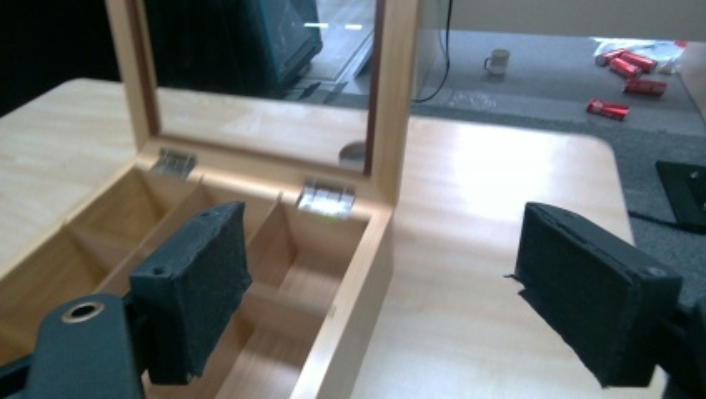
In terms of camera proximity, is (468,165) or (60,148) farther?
(60,148)

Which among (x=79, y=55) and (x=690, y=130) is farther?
(x=690, y=130)

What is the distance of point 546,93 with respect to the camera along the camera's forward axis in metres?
1.630

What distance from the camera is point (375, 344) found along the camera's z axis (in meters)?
0.249

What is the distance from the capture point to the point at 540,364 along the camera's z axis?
9.06 inches

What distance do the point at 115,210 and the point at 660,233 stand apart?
1.357 m

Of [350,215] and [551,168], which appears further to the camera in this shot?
[551,168]

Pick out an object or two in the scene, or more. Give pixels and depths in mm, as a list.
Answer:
- box wall [350,308]: 189 mm

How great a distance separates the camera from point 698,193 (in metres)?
1.138

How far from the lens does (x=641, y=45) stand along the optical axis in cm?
179.4

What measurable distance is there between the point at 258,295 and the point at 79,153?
1.298ft

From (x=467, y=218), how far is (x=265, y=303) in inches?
7.58

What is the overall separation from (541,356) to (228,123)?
0.276 meters

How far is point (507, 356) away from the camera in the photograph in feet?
0.774

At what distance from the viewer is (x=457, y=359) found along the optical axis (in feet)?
0.780

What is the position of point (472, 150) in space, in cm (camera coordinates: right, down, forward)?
(12.8, -5.2, 38.6)

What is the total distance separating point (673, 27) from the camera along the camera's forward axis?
1205 millimetres

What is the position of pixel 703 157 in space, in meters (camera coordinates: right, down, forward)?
(1.237, -0.148, 1.268)
